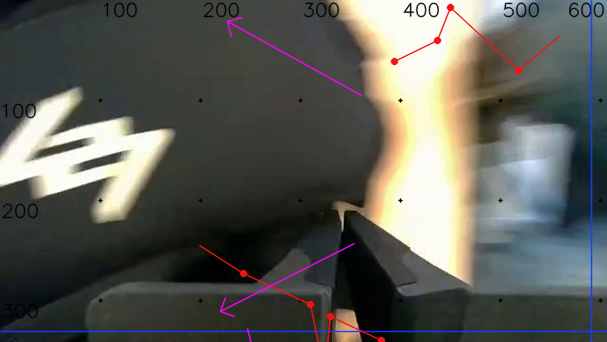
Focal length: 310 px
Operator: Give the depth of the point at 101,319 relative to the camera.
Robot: about 3 cm
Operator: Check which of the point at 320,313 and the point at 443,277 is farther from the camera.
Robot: the point at 443,277
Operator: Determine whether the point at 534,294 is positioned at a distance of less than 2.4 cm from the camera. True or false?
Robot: false
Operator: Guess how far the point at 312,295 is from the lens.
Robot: about 4 cm
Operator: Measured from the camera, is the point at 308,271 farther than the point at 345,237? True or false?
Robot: false
